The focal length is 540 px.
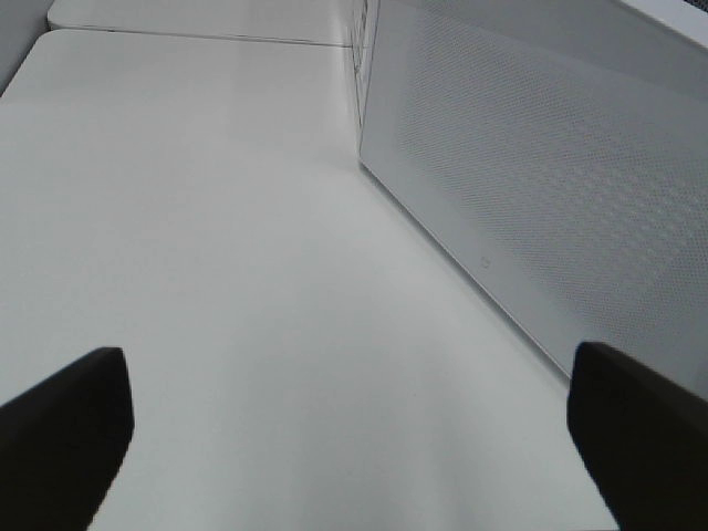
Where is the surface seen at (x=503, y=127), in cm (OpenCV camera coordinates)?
(9.2, -6.9, 33.2)

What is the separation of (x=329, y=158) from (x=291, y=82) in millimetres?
137

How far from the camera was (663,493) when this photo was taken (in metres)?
0.091

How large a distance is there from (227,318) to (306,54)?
0.381 metres

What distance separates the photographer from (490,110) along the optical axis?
33.6 cm

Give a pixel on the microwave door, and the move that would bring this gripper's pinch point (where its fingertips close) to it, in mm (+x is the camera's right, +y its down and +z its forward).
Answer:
(553, 177), offset (115, -68, 192)

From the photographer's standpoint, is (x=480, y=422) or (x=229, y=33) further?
(x=229, y=33)

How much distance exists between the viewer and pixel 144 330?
1.201ft

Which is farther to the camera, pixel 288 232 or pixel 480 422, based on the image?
pixel 288 232

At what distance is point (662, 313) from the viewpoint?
0.282 meters

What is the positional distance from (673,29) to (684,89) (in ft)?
0.083

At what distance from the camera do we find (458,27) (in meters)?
0.337

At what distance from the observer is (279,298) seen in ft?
1.292

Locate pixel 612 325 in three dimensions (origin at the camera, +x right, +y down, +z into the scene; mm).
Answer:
(148, 48, 313)

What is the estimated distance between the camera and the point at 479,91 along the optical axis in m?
0.339

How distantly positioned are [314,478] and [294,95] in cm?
39.7

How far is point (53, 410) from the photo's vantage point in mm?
91
